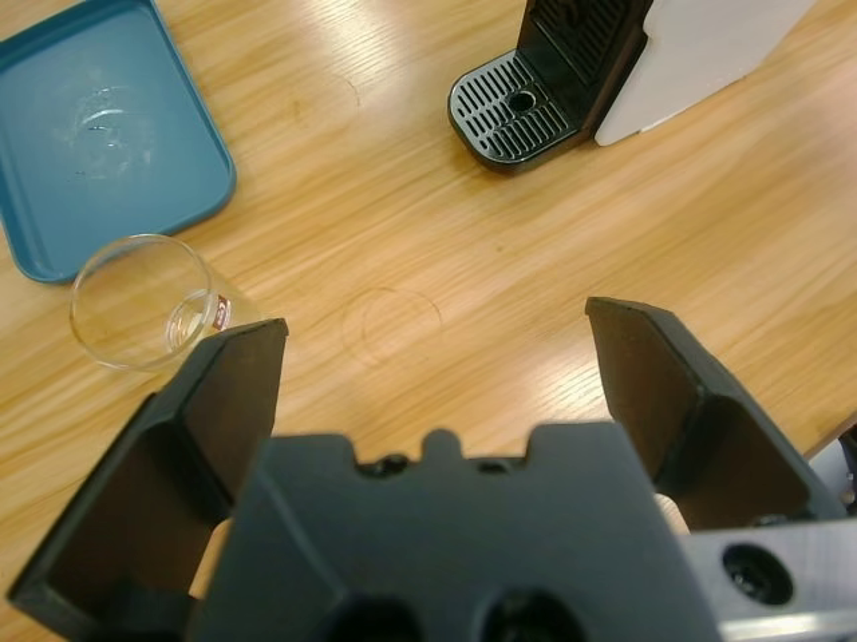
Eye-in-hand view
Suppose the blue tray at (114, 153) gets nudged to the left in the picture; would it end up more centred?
no
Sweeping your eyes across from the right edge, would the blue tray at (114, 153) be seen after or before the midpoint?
after
